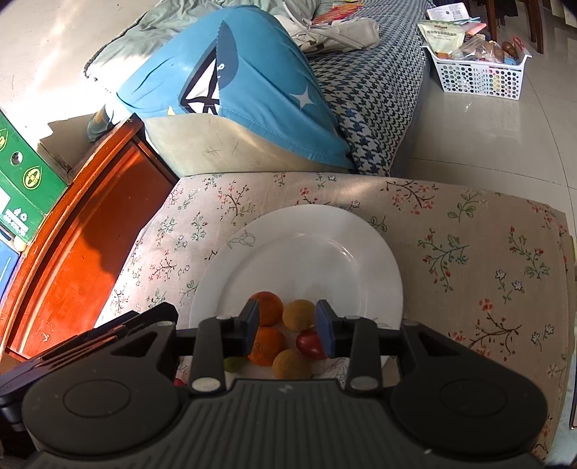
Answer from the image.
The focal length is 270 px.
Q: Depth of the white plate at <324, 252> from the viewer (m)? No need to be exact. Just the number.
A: 0.25
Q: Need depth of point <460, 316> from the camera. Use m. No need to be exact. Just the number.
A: 0.17
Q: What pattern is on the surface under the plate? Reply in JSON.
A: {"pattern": "floral"}
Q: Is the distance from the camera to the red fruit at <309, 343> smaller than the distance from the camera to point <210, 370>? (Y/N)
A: N.
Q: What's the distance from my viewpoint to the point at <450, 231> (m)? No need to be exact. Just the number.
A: 0.20
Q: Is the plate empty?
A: No, there are several small round fruits on it.
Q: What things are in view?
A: A black gripper, a white plate with small round fruits, a floral cloth, a blue pillow, a white basket of items and a green box are in view.
